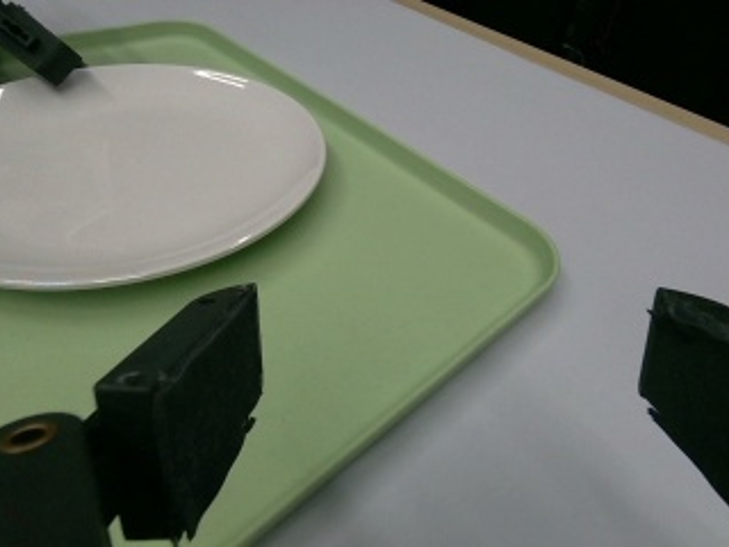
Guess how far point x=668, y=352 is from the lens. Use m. Roughly 0.084 meters.
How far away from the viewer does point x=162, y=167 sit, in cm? 28.6 centimeters.
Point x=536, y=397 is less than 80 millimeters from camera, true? No
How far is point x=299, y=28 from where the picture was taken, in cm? Approximately 46.2 centimeters.
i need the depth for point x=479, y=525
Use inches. It's about 6.3 inches away.
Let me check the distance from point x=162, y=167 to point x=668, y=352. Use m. roughly 0.272 meters
